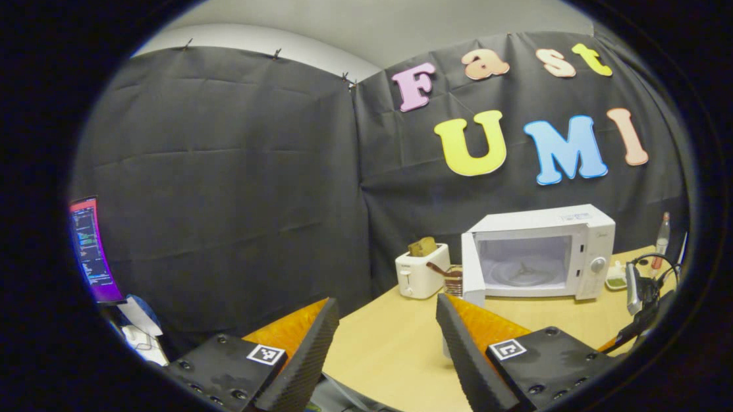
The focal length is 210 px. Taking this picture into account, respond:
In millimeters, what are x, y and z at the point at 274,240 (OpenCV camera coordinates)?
(-397, 167, 830)

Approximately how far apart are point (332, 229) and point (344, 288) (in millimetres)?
357

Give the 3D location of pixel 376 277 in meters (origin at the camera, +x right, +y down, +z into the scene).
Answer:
(0.055, 0.496, 1.217)

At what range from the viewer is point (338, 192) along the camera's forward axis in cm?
109.4

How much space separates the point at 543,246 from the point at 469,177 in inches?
19.80

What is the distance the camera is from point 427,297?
0.674 meters

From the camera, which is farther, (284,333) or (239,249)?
(239,249)

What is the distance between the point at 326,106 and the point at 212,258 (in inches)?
43.78

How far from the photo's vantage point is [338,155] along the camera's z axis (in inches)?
44.73

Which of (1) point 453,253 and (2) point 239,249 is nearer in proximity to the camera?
(2) point 239,249

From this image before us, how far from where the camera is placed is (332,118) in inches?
45.79

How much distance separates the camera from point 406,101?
1.114 m

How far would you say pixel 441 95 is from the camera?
97.7cm

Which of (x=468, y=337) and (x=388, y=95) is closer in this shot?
(x=468, y=337)

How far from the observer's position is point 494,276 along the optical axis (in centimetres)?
62.0

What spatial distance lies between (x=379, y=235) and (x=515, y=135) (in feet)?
3.110

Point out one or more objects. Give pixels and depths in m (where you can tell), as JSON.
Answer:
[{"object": "white toaster", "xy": [423, 270], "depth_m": 0.652}, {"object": "small cup", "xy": [452, 280], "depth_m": 0.621}, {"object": "bottle", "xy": [662, 234]}, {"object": "white microwave", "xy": [581, 254]}, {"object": "small divided dish", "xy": [616, 280]}]

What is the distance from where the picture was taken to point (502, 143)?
78.2 centimetres
